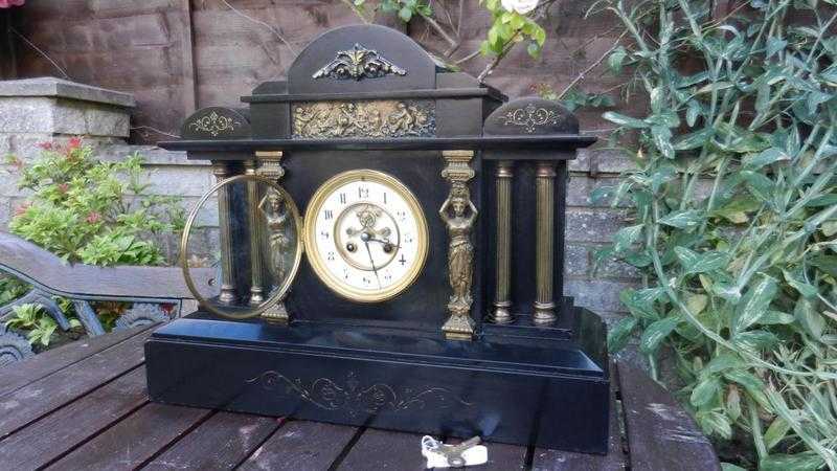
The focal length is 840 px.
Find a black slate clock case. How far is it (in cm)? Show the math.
Location: (403, 327)
Endpoints: (284, 82), (516, 443)
Size in the image = sqrt((516 - 284)^2 + (443 - 82)^2) = 429 px
True size: about 44.5 cm
Distance from the camera = focal length * true size / size in the image = 840 * 44.5 / 429 = 87.1 cm
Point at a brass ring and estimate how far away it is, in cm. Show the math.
Location: (287, 278)
Endpoints: (222, 316), (264, 177)
Size in the image = sqrt((264 - 222)^2 + (316 - 177)^2) = 145 px
True size: about 15.8 cm
Distance from the camera = focal length * true size / size in the image = 840 * 15.8 / 145 = 91.5 cm
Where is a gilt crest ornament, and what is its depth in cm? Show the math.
Location: (358, 65)
Endpoints: (311, 75), (405, 70)
Size in the image = sqrt((405 - 311)^2 + (75 - 70)^2) = 94 px
True size: about 9.7 cm
Distance from the camera = focal length * true size / size in the image = 840 * 9.7 / 94 = 86.7 cm
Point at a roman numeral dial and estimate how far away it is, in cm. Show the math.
Location: (365, 236)
Endpoints: (344, 173), (387, 298)
Size in the image = sqrt((387 - 344)^2 + (298 - 173)^2) = 132 px
True size: about 14.1 cm
Distance from the camera = focal length * true size / size in the image = 840 * 14.1 / 132 = 89.7 cm
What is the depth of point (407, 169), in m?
0.87
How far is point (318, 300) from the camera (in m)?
0.92
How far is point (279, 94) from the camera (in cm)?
88.8
